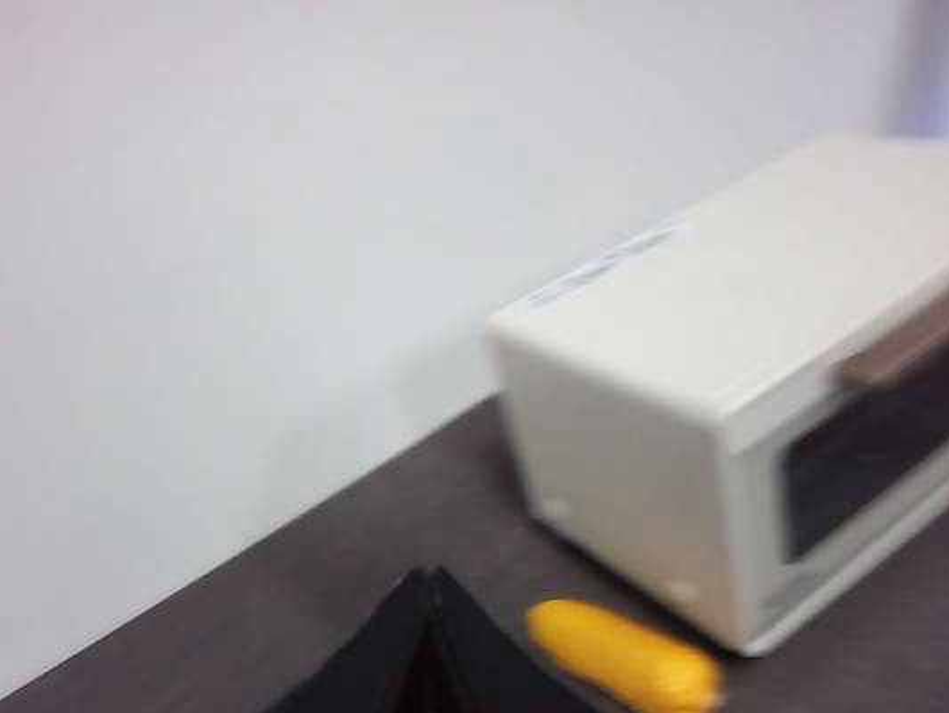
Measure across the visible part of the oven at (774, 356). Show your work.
Actual size ≈ 28.1 cm
Opposite edges: (693, 206), (884, 557)
Size in pixels = √((884 − 693)² + (557 − 206)²) = 400 px
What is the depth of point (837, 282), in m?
0.485
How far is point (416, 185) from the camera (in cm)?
73.5
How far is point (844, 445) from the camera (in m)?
0.586
